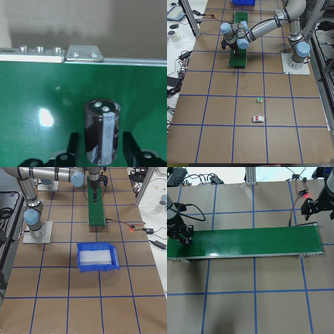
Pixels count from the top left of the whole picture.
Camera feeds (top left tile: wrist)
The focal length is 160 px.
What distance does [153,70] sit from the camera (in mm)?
142

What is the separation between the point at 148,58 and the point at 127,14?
62mm

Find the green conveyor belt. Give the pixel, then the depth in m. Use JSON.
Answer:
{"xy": [156, 98], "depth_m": 0.152}

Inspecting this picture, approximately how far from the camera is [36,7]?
18.5cm

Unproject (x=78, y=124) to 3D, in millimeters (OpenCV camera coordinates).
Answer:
(-5, 41, 161)

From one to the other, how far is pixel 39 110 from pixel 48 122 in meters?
0.015

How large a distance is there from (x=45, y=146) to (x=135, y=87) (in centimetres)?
10.9

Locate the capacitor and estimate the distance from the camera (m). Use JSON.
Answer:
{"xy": [102, 135], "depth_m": 0.129}

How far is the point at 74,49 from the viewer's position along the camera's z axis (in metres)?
0.175

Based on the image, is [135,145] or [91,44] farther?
[91,44]

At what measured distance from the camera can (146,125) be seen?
0.536 feet

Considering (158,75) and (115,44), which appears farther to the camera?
(115,44)

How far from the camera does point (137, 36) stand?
19.7cm

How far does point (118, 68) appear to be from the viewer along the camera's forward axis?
140 millimetres

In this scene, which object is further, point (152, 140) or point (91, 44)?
point (91, 44)

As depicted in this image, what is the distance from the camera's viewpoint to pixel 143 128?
0.165 meters

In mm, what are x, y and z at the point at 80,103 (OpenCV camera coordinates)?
(-2, 19, 153)

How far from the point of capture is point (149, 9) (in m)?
0.187

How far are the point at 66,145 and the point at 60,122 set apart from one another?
3.0cm
